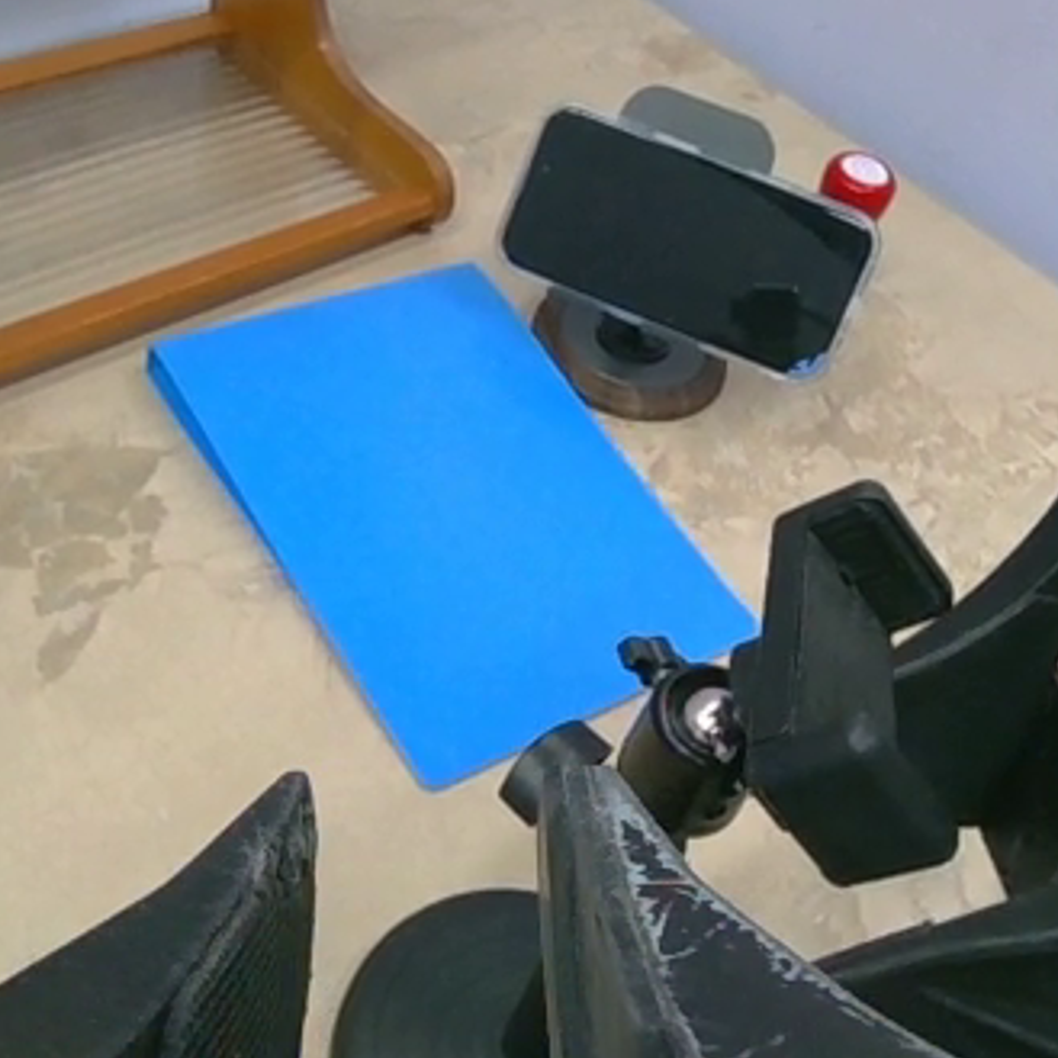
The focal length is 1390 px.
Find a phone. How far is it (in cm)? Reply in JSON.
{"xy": [683, 239], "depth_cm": 57.1}
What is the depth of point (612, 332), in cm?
63.6
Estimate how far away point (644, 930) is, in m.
0.101
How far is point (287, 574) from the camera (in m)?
0.521
